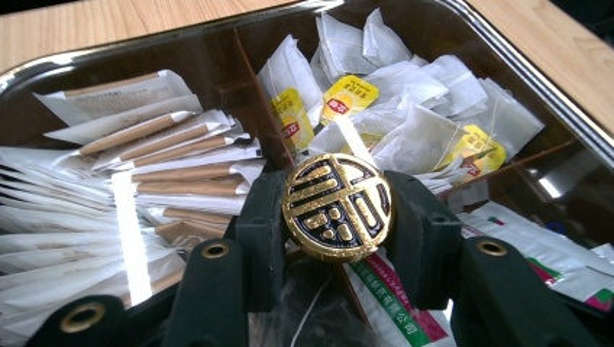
<question>What's the distance to the point at (68, 220) from the camera position? Measure in inches.</question>
<answer>4.6 inches</answer>
<question>What's the distance to the point at (207, 272) from the camera position? Measure in inches.</question>
<answer>2.4 inches</answer>
<question>What's the distance to the dark divided tray seen at (523, 70) from the camera position? Measure in inches.</question>
<answer>6.1 inches</answer>
